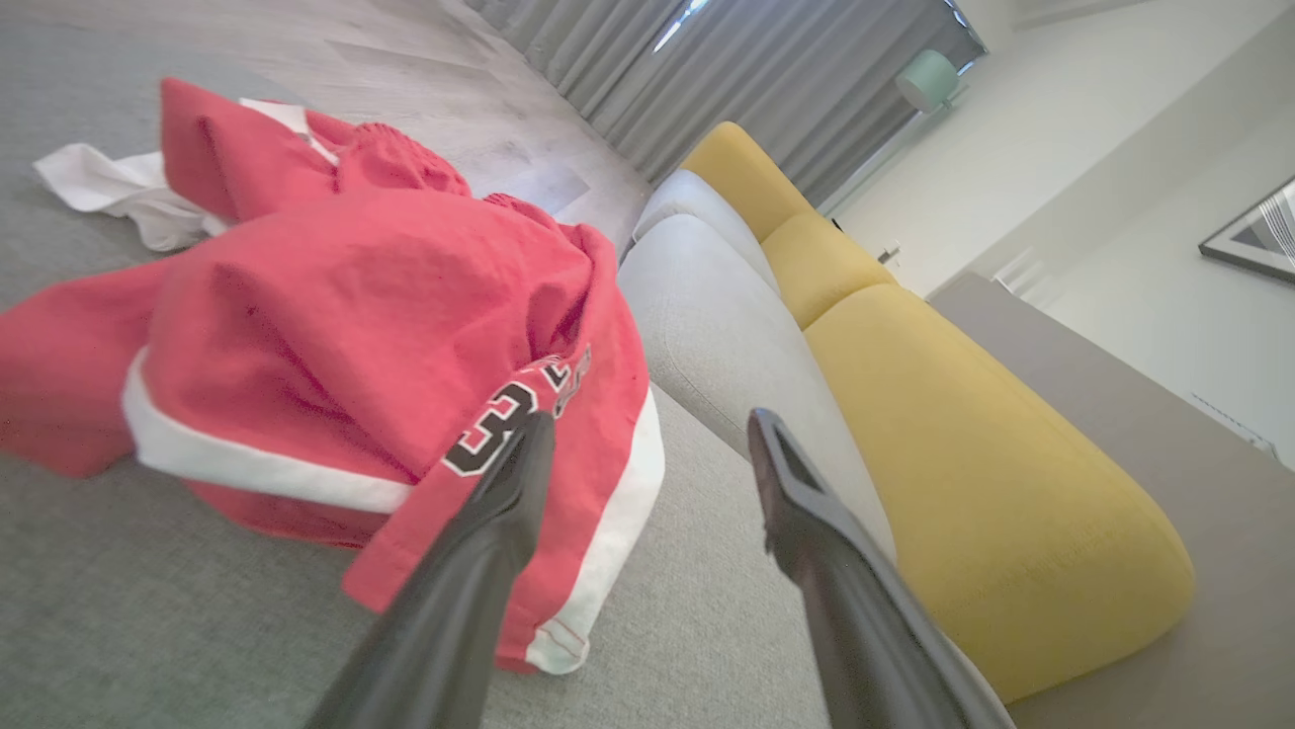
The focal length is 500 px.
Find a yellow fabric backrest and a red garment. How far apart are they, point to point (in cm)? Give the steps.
Yellow fabric backrest: at (1045, 565), depth ≈ 69.2 cm
Red garment: at (312, 362), depth ≈ 12.0 cm
Gap across the image ≈ 70.7 cm
Depth gap = 69.2 − 12.0 = 57.2 cm
Distance = √(gap across the image² + depth gap²) = √(70.7² + 57.2²) = 90.9 cm
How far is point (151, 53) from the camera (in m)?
0.264
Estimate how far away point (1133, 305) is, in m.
1.458
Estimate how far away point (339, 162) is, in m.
0.193
